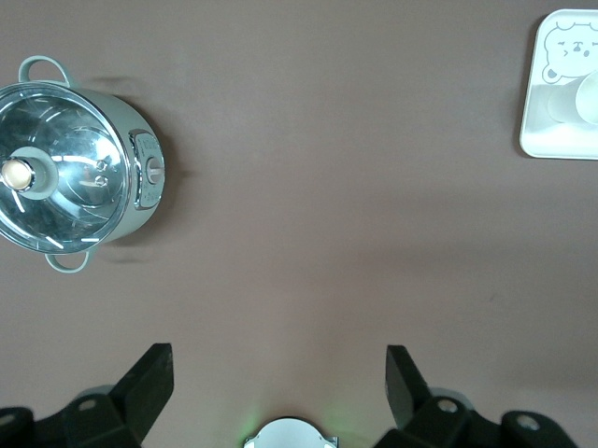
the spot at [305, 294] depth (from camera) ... 668 mm
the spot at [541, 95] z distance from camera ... 576 mm
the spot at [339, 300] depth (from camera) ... 667 mm
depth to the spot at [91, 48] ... 595 mm
